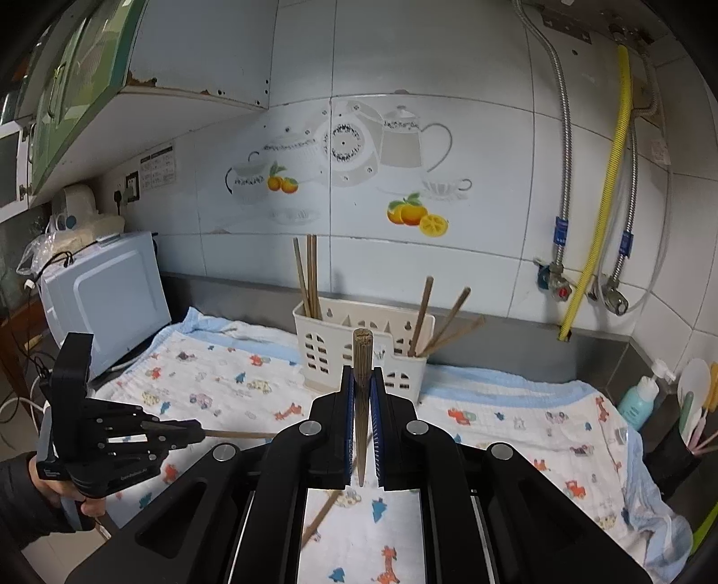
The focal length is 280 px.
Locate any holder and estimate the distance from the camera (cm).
x=340, y=346, 37.6 cm
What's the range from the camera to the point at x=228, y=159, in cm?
45.6 cm or so.
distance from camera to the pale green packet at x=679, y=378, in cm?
I can't see the pale green packet here.
